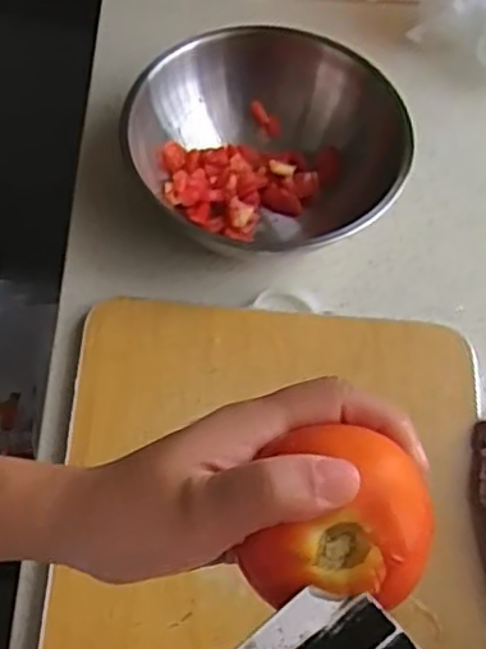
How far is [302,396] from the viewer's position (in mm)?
255

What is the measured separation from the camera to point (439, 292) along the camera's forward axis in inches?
25.02

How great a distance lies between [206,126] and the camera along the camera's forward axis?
67.0 centimetres

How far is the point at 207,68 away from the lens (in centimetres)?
66.2

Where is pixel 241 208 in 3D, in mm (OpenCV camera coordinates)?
(-4, -94, 635)

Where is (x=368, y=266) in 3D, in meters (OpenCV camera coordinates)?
(0.103, -0.044, 0.636)

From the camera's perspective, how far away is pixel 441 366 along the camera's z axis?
57.7 cm

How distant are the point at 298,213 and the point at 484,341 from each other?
0.613 feet

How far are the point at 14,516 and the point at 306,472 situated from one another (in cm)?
10.5

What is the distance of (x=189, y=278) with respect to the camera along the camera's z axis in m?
0.611

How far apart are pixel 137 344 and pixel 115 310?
32 mm

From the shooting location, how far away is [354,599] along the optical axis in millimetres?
226

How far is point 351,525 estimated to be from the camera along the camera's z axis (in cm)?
22.7

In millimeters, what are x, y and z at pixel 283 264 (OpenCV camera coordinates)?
(31, -46, 617)

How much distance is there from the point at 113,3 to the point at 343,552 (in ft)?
2.254

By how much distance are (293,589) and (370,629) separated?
0.086ft

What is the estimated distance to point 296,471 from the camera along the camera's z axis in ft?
0.720
